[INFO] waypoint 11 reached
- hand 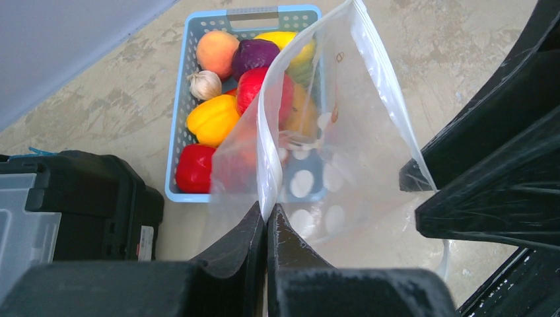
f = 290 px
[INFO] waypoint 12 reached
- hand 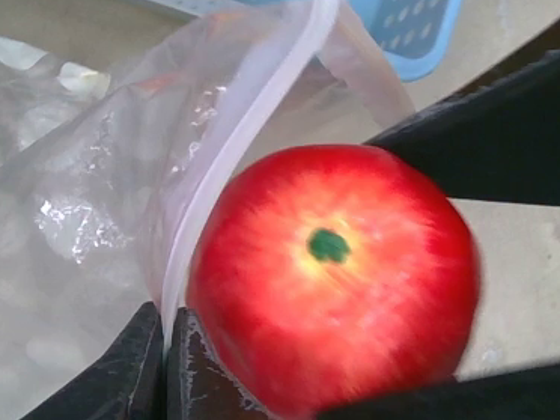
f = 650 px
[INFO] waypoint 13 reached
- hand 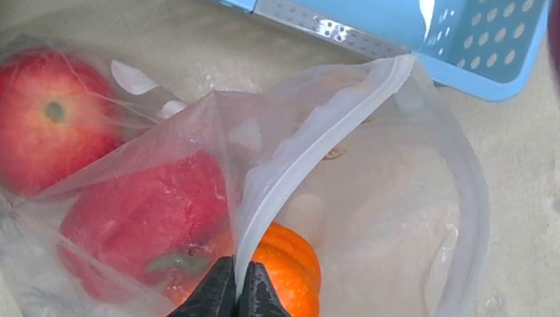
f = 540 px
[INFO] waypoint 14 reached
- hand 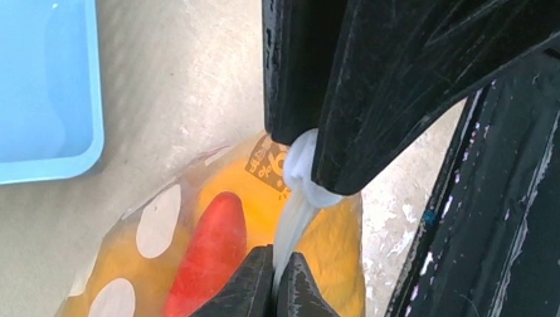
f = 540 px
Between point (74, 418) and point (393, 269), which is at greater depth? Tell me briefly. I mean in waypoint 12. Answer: Point (393, 269) is the farther one.
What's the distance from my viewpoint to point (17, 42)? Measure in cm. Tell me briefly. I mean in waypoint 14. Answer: 35.8 cm.
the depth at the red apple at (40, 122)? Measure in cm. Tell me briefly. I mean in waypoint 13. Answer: It's 24.6 cm away.
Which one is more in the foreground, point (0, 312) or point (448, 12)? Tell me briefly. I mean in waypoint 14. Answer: Point (448, 12) is in front.
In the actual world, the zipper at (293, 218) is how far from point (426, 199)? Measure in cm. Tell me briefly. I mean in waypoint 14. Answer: Estimated: 29.6 cm.
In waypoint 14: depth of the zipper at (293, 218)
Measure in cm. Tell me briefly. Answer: Somewhere near 12.2 cm.
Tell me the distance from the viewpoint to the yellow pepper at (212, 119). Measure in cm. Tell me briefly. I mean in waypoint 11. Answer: Roughly 40.0 cm from the viewpoint.
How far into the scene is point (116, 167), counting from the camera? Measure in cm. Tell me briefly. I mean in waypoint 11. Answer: 34.3 cm from the camera.
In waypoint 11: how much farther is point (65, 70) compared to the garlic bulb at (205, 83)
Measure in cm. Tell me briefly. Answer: Point (65, 70) is farther by 11.7 cm.
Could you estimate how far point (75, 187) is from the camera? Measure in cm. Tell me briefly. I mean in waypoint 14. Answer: Roughly 35.1 cm.
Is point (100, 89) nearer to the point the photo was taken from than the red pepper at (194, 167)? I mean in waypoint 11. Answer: No.
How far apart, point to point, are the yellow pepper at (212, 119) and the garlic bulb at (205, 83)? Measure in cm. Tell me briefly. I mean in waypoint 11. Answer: Roughly 5.7 cm.
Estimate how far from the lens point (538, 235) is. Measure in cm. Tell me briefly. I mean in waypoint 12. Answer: It's about 39.9 cm away.
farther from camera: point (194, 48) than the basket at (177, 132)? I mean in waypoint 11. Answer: Yes.
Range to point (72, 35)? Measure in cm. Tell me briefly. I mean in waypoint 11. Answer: It's 49.6 cm away.
